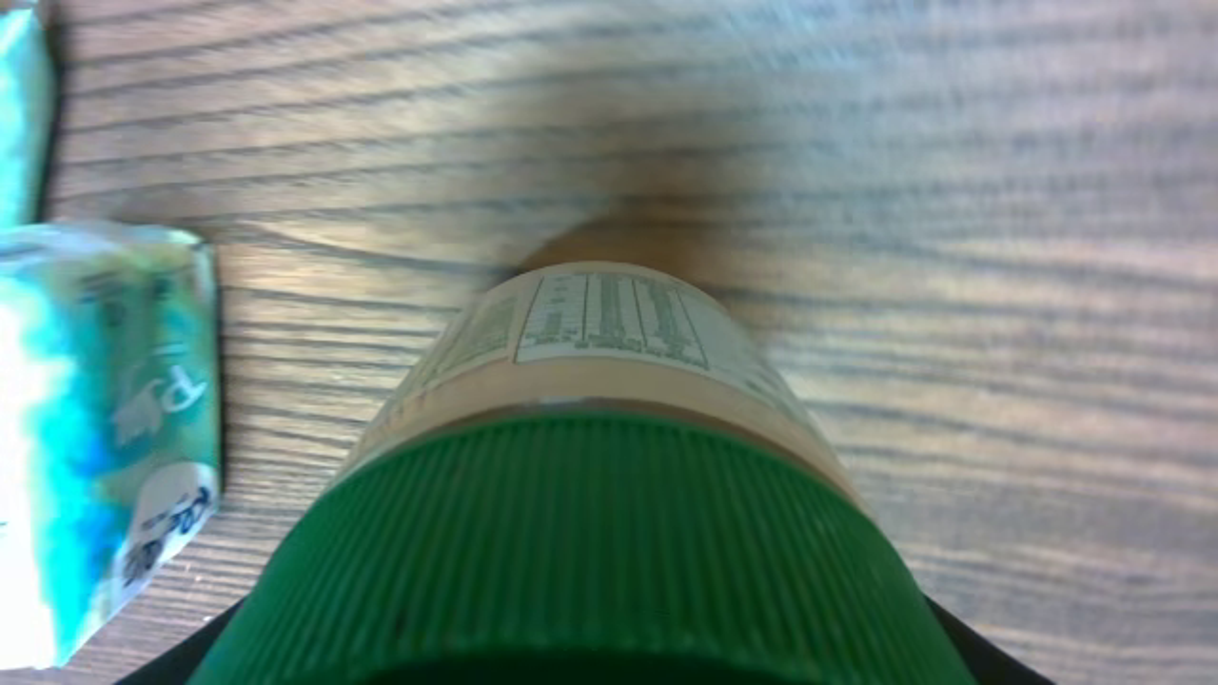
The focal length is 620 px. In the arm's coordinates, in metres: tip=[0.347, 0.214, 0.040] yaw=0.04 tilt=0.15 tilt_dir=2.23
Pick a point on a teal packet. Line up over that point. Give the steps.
Teal packet: at (107, 284)
Spot straight below the gripper: (622, 432)
Offset right in the picture ≈ -0.090 m
Offset up in the picture ≈ 0.039 m
Picture right, in the arm's axes = (cos(yaw), sin(yaw)) = (cos(0.04), sin(0.04)) = (0.999, 0.040)
Picture up, in the arm's axes = (-sin(yaw), cos(yaw)) = (-0.040, 0.999)
Move = offset right × picture right + offset up × picture up = -0.090 × (0.999, 0.040) + 0.039 × (-0.040, 0.999) = (-0.091, 0.035) m
Goal = tip + move = (0.347, 0.214) + (-0.091, 0.035) = (0.256, 0.249) m
Length of the move = √((-0.091)² + 0.035²) = 0.097 m
Lined up before moving (within 0.02 m)? 0.097 ≥ 0.02, so no
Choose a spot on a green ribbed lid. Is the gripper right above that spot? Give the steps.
Green ribbed lid: at (568, 545)
Spot straight below the gripper: (622, 432)
Offset right in the picture ≈ 0.001 m
Offset up in the picture ≈ 0.034 m, ignoring height (the point only appears below the landing spot because of the viewpoint)
Picture right, in the arm's axes = (cos(yaw), sin(yaw)) = (cos(0.04), sin(0.04)) = (0.999, 0.040)
Picture up, in the arm's axes = (-sin(yaw), cos(yaw)) = (-0.040, 0.999)
Move = offset right × picture right + offset up × picture up = 0.001 × (0.999, 0.040) + 0.034 × (-0.040, 0.999) = (0.000, 0.034) m
Goal = tip + move = (0.347, 0.214) + (0.000, 0.034) = (0.347, 0.248) m
Length of the move = √(0.000² + 0.034²) = 0.034 m
Lined up (within 0.02 m)? 0.034 ≥ 0.02, so no
